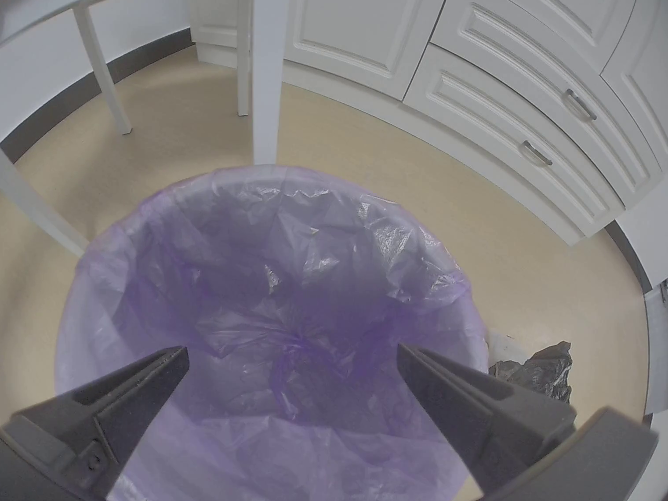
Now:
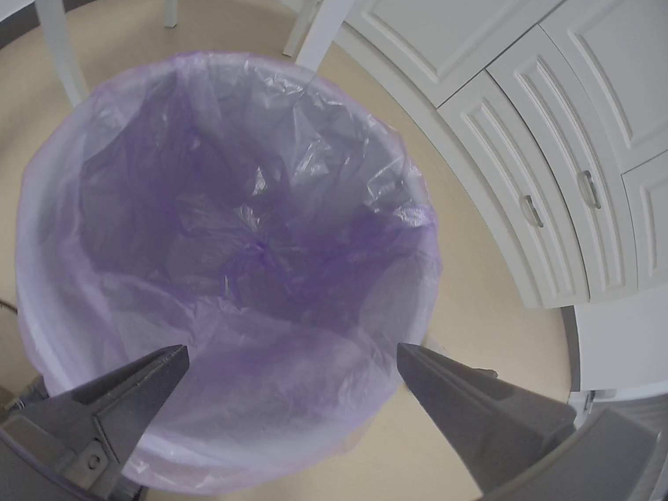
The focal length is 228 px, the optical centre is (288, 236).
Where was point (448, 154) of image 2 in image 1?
[432, 138]
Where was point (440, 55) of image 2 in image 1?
[382, 49]
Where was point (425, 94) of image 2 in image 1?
[385, 92]
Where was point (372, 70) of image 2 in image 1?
[326, 92]
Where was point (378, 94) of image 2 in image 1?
[342, 112]
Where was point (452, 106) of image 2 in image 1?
[415, 91]
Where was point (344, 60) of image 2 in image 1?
[298, 94]
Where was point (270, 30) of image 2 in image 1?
[219, 97]
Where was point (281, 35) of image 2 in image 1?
[231, 98]
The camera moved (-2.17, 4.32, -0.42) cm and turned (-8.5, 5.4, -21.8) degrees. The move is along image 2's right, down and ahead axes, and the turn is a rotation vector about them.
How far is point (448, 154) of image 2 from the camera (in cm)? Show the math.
In image 1: (432, 138)
Lens distortion: too large to triangulate
Estimated depth ≈ 58.5 cm
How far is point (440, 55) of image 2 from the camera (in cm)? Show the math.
In image 1: (382, 49)
Lens distortion: too large to triangulate
Estimated depth ≈ 41.9 cm
